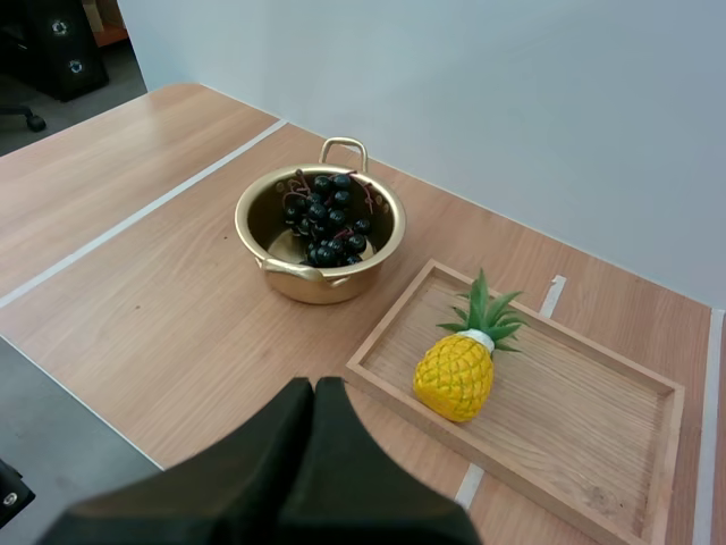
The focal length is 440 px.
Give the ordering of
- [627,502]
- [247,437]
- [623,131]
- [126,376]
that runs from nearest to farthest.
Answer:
1. [247,437]
2. [627,502]
3. [126,376]
4. [623,131]

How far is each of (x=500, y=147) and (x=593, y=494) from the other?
0.36m

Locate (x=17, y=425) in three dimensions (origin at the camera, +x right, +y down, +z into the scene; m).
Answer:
(-0.802, 0.343, 1.006)

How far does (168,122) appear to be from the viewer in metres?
0.65

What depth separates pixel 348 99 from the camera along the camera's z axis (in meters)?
0.58

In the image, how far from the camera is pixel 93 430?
3.322 feet

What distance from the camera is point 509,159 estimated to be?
51.2 centimetres

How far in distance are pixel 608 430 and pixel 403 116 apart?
41.1cm

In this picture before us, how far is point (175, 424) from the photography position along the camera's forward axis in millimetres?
355

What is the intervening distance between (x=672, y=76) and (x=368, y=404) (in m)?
0.39

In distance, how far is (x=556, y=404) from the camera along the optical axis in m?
0.39

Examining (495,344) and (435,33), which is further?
(435,33)

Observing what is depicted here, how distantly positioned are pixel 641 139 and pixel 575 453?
0.30m

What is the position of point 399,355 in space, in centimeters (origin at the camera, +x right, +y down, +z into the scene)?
(3.0, 7.3, 40.5)

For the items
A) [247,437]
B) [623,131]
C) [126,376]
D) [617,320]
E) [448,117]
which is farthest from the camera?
[448,117]

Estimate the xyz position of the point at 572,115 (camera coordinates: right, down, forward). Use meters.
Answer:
(0.209, -0.163, 0.445)

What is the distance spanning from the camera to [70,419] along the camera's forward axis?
1025mm

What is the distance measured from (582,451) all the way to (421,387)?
147mm

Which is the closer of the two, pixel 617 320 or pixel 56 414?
pixel 617 320

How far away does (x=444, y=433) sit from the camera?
13.89 inches

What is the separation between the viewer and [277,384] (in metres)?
0.39

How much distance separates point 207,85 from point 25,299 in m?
0.45
